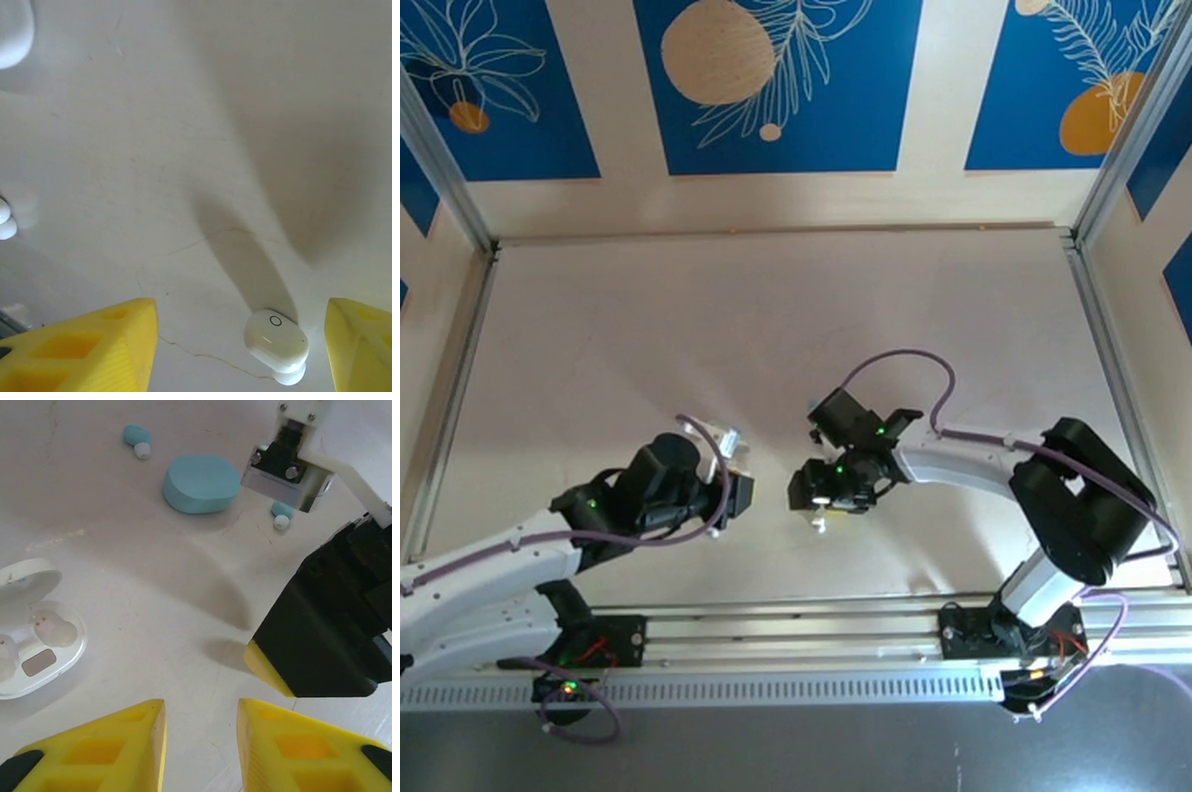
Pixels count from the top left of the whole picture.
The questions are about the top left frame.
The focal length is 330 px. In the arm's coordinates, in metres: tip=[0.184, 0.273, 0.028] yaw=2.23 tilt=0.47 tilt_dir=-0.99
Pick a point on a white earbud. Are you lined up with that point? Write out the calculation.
White earbud: at (276, 339)
Where the gripper would land: (265, 281)
Error right in the image ~ 0.008 m
Error up in the image ~ -0.016 m
Image right, in the arm's axes = (cos(yaw), sin(yaw)) = (cos(2.23), sin(2.23)) = (-0.612, 0.790)
Image up, in the arm's axes = (-sin(yaw), cos(yaw)) = (-0.790, -0.612)
Move = error right * image right + error up * image up = 0.008 * (-0.612, 0.790) + (-0.016) * (-0.790, -0.612) = (0.008, 0.016) m
Target = tip + move = (0.184, 0.273) + (0.008, 0.016) = (0.192, 0.289) m
Length of the move = sqrt(0.008**2 + 0.016**2) = 0.018 m
Lined up (within 0.02 m)? 0.018 < 0.02, so yes
